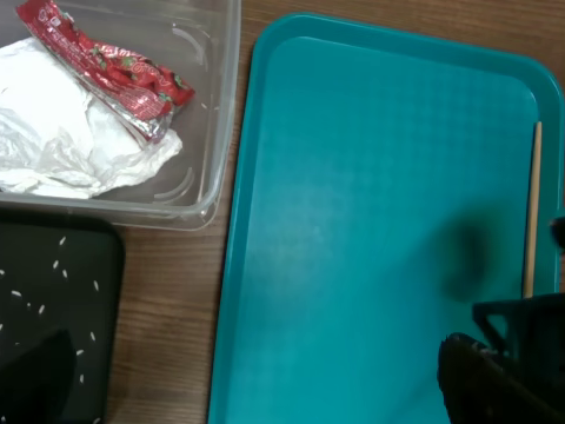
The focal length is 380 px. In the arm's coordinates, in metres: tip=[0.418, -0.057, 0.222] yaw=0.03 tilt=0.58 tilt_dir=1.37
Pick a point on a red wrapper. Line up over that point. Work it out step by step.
Red wrapper: at (144, 92)
Going straight down, the gripper lands at: (214, 283)
Error right in the picture ~ -0.058 m
Error up in the picture ~ 0.143 m
Picture right, in the arm's axes = (cos(yaw), sin(yaw)) = (cos(0.03), sin(0.03)) = (1.000, 0.030)
Picture up, in the arm's axes = (-sin(yaw), cos(yaw)) = (-0.030, 1.000)
Move = error right * picture right + error up * picture up = -0.058 * (1.000, 0.030) + 0.143 * (-0.030, 1.000) = (-0.062, 0.141) m
New position = tip + move = (0.418, -0.057) + (-0.062, 0.141) = (0.356, 0.084) m
Length of the move = sqrt((-0.062)**2 + 0.141**2) = 0.154 m
Lined up already (within 0.02 m)? 0.154 >= 0.02, so no
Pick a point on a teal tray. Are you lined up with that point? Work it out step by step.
Teal tray: at (392, 113)
Going straight down, the gripper lands at: (214, 283)
Error right in the picture ~ 0.160 m
Error up in the picture ~ 0.155 m
Picture right, in the arm's axes = (cos(yaw), sin(yaw)) = (cos(0.03), sin(0.03)) = (1.000, 0.030)
Picture up, in the arm's axes = (-sin(yaw), cos(yaw)) = (-0.030, 1.000)
Move = error right * picture right + error up * picture up = 0.160 * (1.000, 0.030) + 0.155 * (-0.030, 1.000) = (0.155, 0.160) m
New position = tip + move = (0.418, -0.057) + (0.155, 0.160) = (0.573, 0.103) m
Length of the move = sqrt(0.155**2 + 0.160**2) = 0.223 m
Lined up (within 0.02 m)? 0.223 >= 0.02, so no
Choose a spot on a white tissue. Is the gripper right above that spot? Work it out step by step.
White tissue: at (11, 123)
Going straight down, the gripper lands at: (214, 283)
Error right in the picture ~ -0.153 m
Error up in the picture ~ 0.117 m
Picture right, in the arm's axes = (cos(yaw), sin(yaw)) = (cos(0.03), sin(0.03)) = (1.000, 0.030)
Picture up, in the arm's axes = (-sin(yaw), cos(yaw)) = (-0.030, 1.000)
Move = error right * picture right + error up * picture up = -0.153 * (1.000, 0.030) + 0.117 * (-0.030, 1.000) = (-0.157, 0.112) m
New position = tip + move = (0.418, -0.057) + (-0.157, 0.112) = (0.261, 0.055) m
Length of the move = sqrt((-0.157)**2 + 0.112**2) = 0.193 m
Lined up (within 0.02 m)? 0.193 >= 0.02, so no
